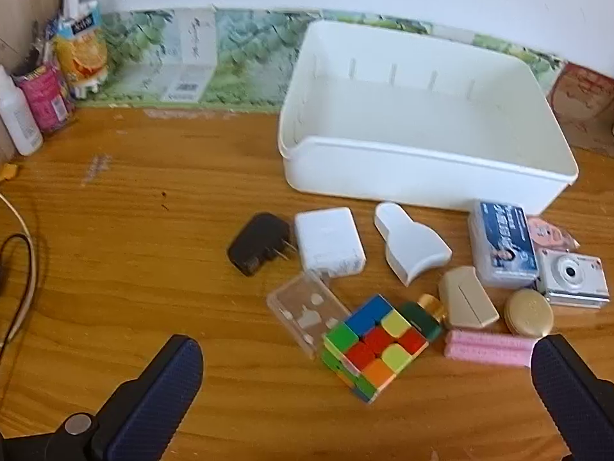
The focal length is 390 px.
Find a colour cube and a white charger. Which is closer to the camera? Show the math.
Colour cube: pixel (374, 342), depth ≈ 27.3 cm
White charger: pixel (328, 234), depth ≈ 35.0 cm
Depths: 27.3 < 35.0
Closer: colour cube
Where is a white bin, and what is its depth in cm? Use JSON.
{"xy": [395, 116], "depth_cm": 51.2}
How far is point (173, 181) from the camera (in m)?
0.397
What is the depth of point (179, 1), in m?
0.442
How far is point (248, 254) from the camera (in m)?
0.333
